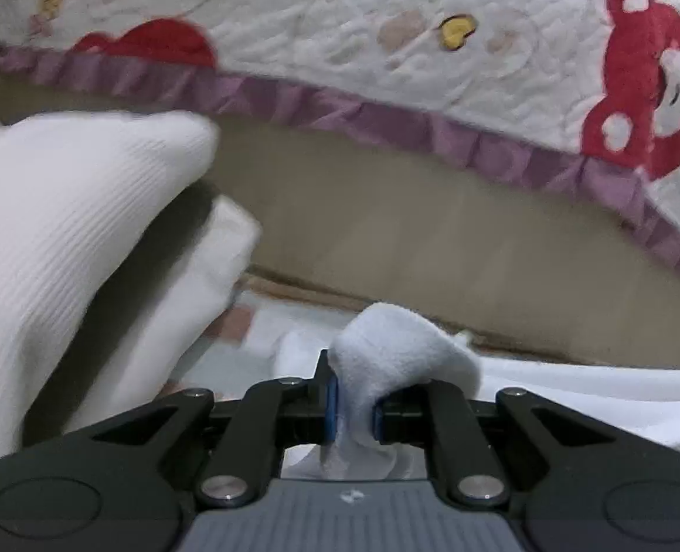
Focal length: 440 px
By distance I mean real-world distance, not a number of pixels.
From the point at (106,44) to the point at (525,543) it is 55 cm.
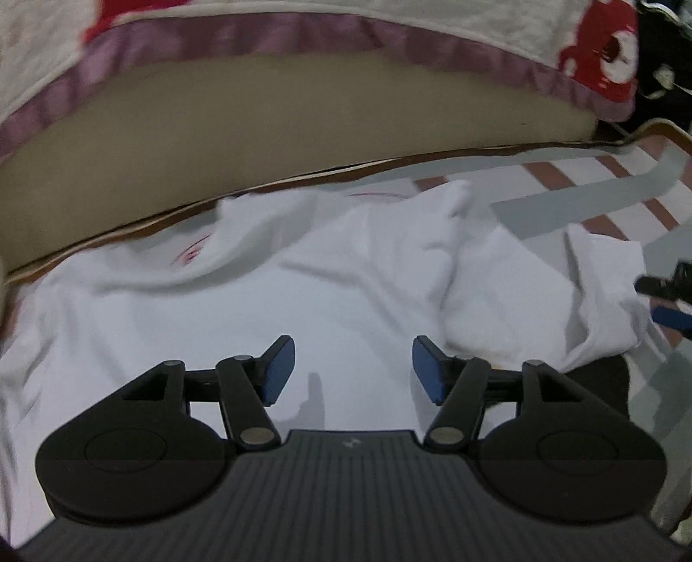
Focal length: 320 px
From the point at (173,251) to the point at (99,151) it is 16 cm.
